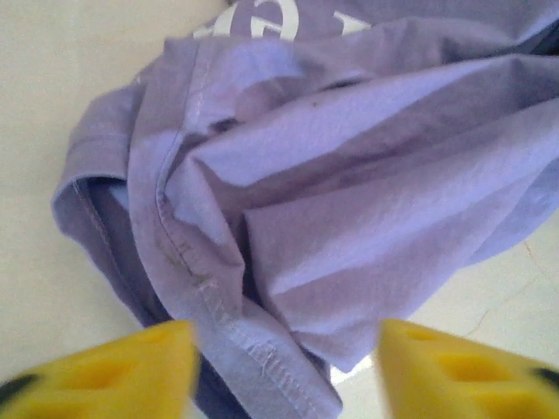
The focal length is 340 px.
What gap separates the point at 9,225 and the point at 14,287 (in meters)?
0.027

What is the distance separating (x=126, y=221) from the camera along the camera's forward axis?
149 millimetres

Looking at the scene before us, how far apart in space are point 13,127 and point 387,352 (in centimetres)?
18.1

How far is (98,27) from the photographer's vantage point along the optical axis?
18.1 cm

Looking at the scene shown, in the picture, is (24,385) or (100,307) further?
(100,307)

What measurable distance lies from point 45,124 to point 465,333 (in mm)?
282

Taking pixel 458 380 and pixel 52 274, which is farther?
pixel 52 274

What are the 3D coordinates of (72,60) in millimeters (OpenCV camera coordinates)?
(-106, -75, 172)

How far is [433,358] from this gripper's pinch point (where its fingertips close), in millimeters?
39

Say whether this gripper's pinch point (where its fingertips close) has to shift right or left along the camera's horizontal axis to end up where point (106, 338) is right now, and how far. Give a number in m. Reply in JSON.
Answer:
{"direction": "left", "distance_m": 0.079}

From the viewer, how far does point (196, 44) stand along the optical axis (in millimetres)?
140

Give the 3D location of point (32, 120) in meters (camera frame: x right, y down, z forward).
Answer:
(-0.116, -0.042, 0.160)

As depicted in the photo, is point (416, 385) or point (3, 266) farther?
point (3, 266)

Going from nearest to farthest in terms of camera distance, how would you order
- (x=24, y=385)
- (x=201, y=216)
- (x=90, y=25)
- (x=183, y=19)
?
(x=24, y=385), (x=201, y=216), (x=90, y=25), (x=183, y=19)

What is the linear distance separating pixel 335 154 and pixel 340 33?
0.107 meters

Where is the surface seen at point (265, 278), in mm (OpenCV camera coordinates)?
(-6, 27, 135)

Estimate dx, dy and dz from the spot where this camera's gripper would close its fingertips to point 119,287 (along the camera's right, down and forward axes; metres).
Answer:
(-0.071, -0.001, 0.054)

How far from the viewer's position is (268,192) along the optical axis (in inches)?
6.19

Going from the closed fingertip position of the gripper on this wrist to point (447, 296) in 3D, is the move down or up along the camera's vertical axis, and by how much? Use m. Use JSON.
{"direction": "down", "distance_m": 0.026}

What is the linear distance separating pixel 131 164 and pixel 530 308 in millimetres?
307

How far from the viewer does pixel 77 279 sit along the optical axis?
15.3 centimetres

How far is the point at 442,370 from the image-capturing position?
0.067 m

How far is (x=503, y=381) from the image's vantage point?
0.196 feet

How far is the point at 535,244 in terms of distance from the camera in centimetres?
29.0

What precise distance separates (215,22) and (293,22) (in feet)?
0.158

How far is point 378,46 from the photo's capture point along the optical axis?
224 mm

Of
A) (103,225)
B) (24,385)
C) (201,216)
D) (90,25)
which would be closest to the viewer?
(24,385)
